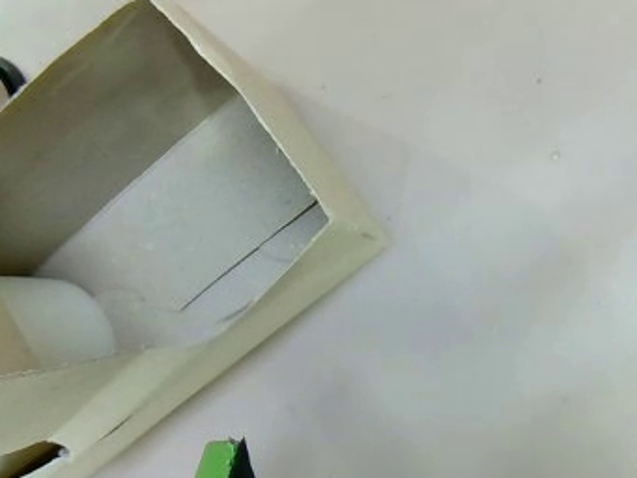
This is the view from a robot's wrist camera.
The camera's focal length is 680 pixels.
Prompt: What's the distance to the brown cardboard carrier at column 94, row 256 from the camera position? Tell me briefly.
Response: I'd say 10.9 inches.

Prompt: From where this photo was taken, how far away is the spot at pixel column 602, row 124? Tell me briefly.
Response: The spot at pixel column 602, row 124 sits about 8.9 inches away.

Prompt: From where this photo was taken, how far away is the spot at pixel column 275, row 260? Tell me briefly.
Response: Depth: 10.0 inches.

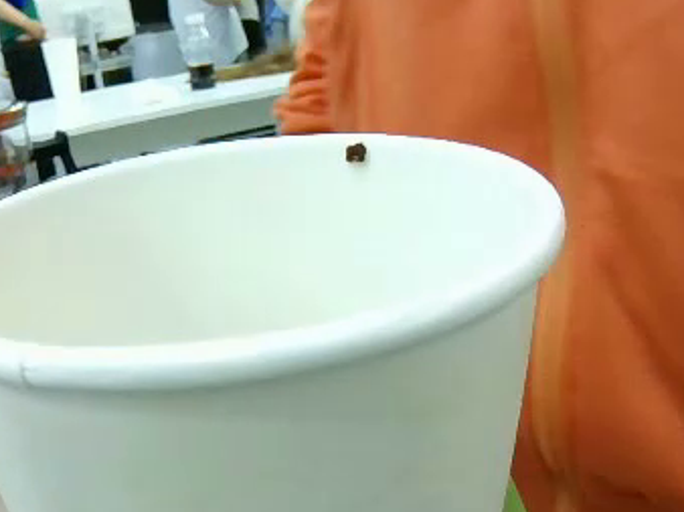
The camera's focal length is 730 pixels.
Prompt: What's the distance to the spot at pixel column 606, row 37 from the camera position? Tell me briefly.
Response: I'd say 8.7 inches.

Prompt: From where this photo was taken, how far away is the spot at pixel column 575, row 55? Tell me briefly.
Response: The spot at pixel column 575, row 55 sits about 9.1 inches away.

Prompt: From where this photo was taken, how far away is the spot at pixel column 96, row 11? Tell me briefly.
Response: Depth: 180.6 inches.

